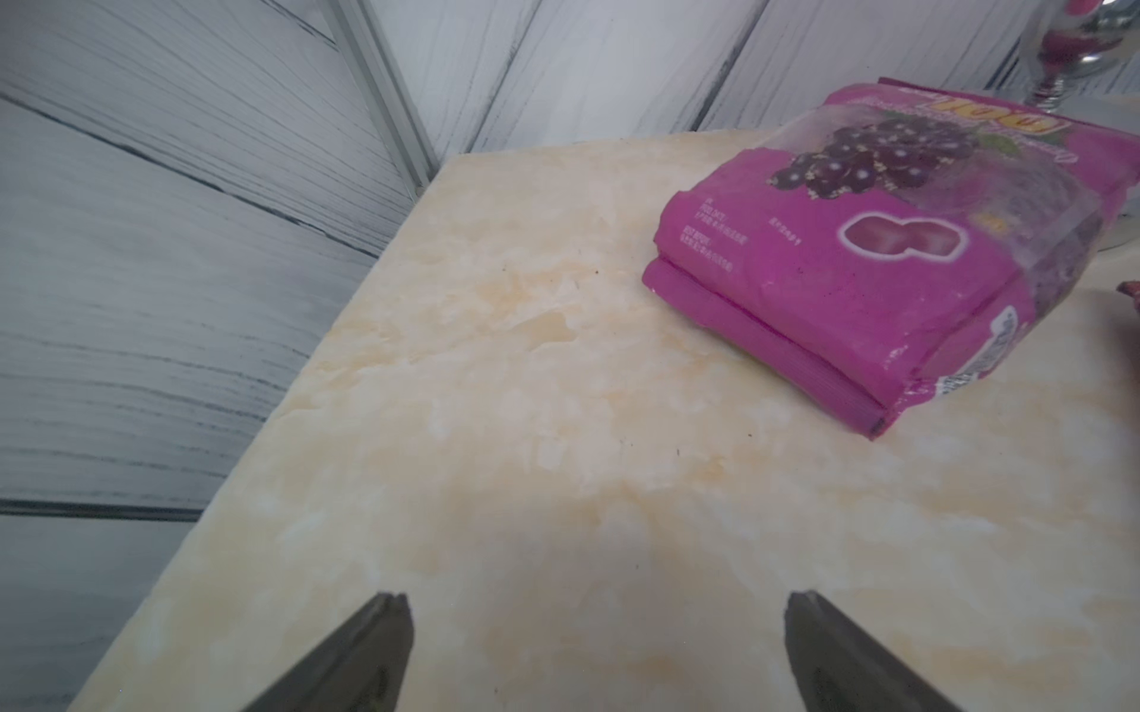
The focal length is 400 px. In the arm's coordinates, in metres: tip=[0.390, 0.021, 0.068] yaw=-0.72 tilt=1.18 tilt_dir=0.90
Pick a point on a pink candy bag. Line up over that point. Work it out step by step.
Pink candy bag: pixel (876, 248)
Spot straight below the gripper: (599, 632)
Error right in the image ~ 0.109 m
Error up in the image ~ 0.100 m
Image right, in the arm's axes = (cos(yaw), sin(yaw)) = (cos(-0.72), sin(-0.72)) = (0.752, -0.659)
Image up, in the arm's axes = (-sin(yaw), cos(yaw)) = (0.659, 0.752)
Move = error right * image right + error up * image up = 0.109 * (0.752, -0.659) + 0.100 * (0.659, 0.752) = (0.148, 0.003) m
New position = tip + move = (0.390, 0.021) + (0.148, 0.003) = (0.538, 0.024) m
Length of the move = sqrt(0.148**2 + 0.003**2) = 0.148 m
Lined up to begin with (within 0.02 m)? 0.148 >= 0.02, so no
